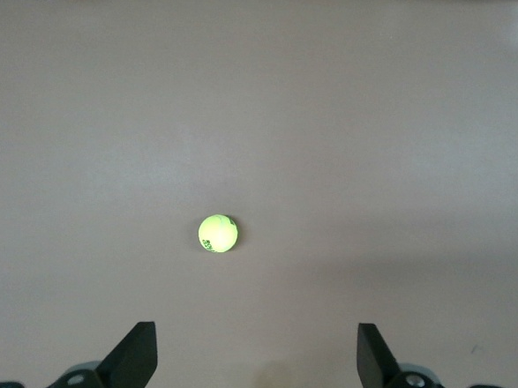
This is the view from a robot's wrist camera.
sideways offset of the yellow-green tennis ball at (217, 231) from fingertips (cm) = left: 9.5
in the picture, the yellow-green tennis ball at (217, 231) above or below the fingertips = above
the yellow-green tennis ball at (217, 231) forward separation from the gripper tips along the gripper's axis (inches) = 16.9
